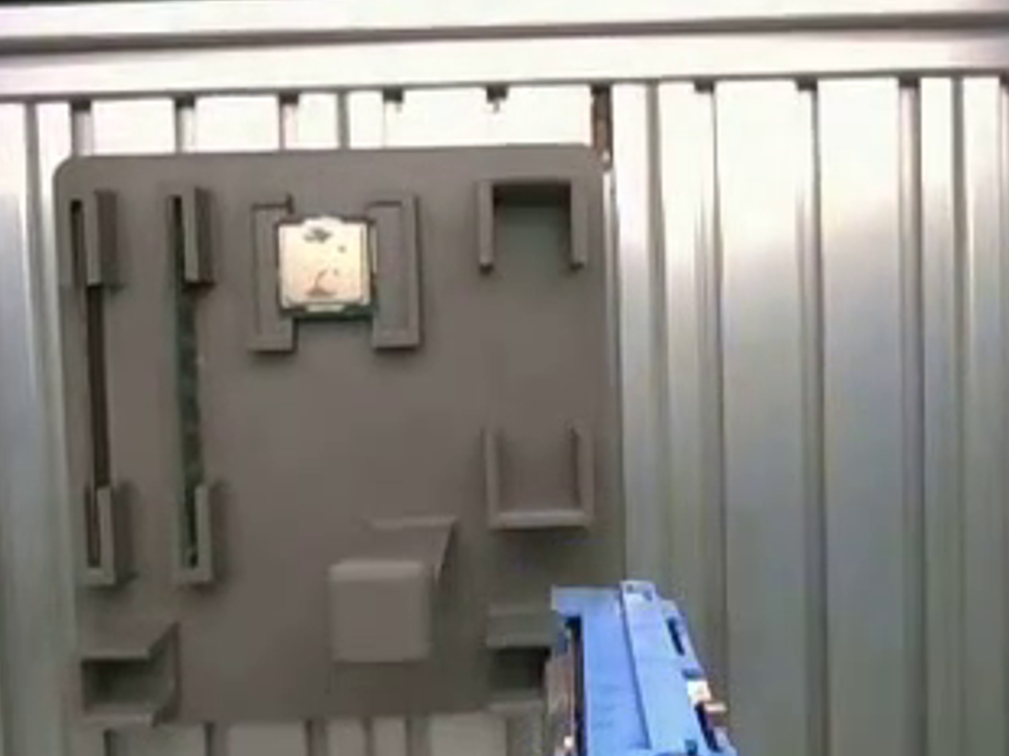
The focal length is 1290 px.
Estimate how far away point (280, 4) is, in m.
0.486
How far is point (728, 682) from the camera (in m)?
0.500
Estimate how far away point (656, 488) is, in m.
0.503
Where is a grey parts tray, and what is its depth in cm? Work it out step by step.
Position in the image: (345, 465)
Opposite edges: (329, 152), (355, 716)
Size in pixels = √((355 - 329)² + (716 - 152)²) = 565 px
True size ≈ 21.6 cm
Depth = focal length × true size / size in pixels = 1290 × 21.6 / 565 = 49.3 cm
